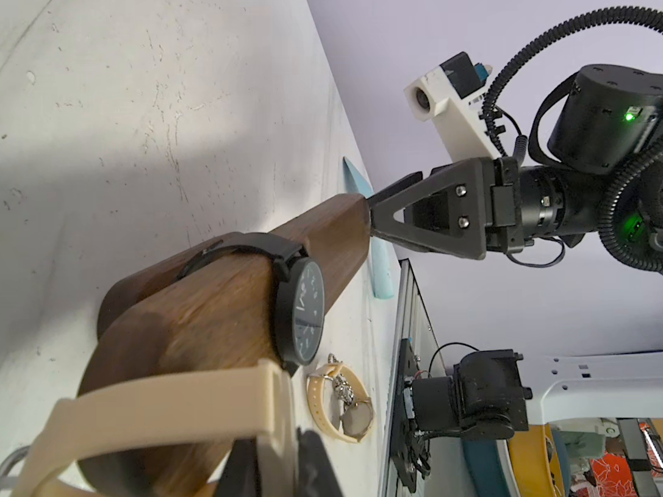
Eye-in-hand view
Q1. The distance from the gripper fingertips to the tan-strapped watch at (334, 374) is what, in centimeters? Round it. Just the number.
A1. 27

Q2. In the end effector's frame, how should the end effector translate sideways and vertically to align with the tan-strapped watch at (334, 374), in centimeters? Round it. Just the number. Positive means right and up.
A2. (4, -18)

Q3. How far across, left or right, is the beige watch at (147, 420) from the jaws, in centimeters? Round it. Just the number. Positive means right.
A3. -3

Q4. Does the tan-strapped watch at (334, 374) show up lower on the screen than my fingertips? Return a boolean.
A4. False

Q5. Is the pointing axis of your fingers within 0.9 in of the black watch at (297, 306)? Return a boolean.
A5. True

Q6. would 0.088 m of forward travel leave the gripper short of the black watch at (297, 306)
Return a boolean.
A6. False

